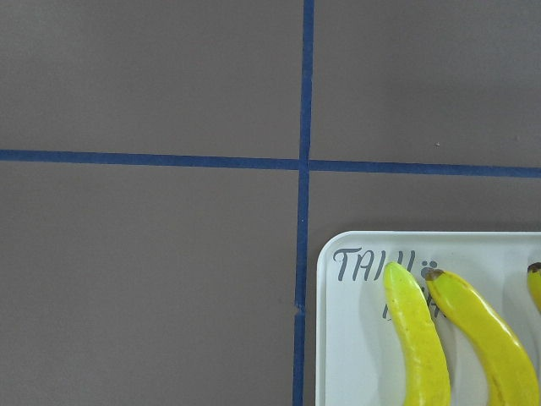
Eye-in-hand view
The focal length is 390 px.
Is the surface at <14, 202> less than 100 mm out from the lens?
no
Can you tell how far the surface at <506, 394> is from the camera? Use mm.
350 mm from the camera.
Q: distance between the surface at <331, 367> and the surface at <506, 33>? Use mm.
Around 361 mm, point to point.
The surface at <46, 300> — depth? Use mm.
The surface at <46, 300> sits about 356 mm away.
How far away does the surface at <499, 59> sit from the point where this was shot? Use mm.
The surface at <499, 59> sits about 377 mm away.
